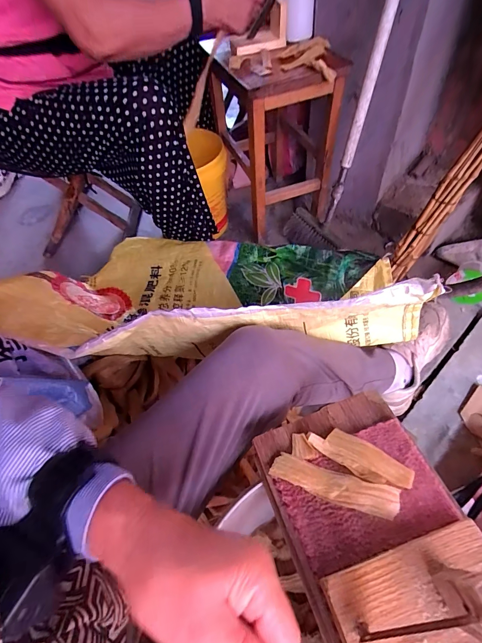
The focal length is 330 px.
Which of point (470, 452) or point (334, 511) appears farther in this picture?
point (470, 452)

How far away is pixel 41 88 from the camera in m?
0.649

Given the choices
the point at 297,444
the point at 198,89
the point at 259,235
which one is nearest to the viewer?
the point at 297,444

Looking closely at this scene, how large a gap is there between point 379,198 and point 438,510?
32.65 inches

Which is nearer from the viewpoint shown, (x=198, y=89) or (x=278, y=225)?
(x=198, y=89)

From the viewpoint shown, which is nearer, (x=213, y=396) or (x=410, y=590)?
(x=410, y=590)

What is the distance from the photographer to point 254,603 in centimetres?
18.4

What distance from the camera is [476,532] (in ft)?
0.924

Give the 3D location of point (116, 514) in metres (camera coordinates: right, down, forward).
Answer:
(-0.076, 0.118, 0.203)

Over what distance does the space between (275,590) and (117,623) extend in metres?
0.201

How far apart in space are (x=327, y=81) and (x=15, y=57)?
23.50 inches

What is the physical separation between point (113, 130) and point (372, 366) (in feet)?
2.108

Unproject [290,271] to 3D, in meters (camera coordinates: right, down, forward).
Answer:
(0.111, -0.112, 0.745)

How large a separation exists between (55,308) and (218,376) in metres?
0.428

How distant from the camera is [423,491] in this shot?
1.041ft

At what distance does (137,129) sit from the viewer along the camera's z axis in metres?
0.619

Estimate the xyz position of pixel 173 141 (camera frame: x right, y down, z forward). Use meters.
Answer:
(-0.130, -0.348, 0.643)

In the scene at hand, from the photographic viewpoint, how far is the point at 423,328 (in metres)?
0.637

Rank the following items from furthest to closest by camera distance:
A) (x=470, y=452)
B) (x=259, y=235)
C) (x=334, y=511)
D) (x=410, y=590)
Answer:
(x=259, y=235)
(x=470, y=452)
(x=334, y=511)
(x=410, y=590)

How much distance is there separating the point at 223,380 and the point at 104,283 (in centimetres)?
56.8

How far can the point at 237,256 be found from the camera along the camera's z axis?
0.763 meters

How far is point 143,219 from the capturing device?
1.159 meters

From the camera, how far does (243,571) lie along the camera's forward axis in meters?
0.186
